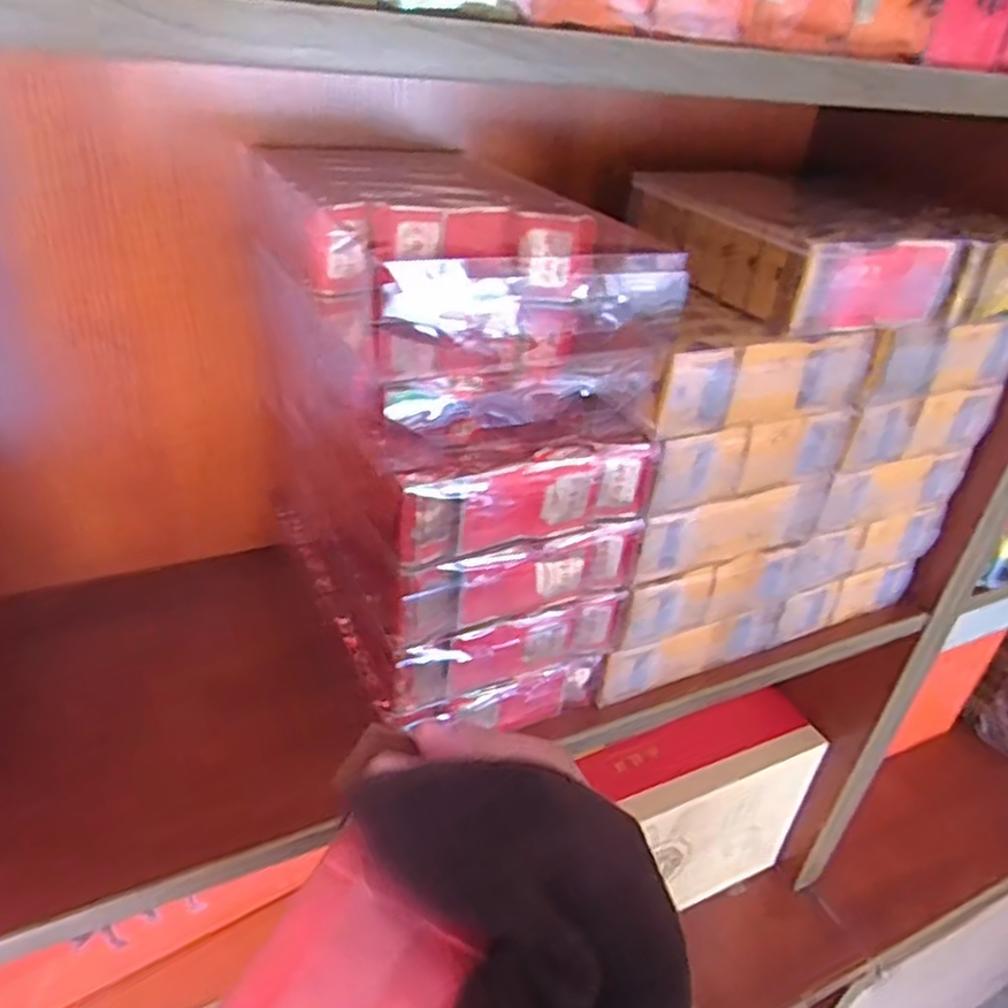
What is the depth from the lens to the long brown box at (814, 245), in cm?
56.4
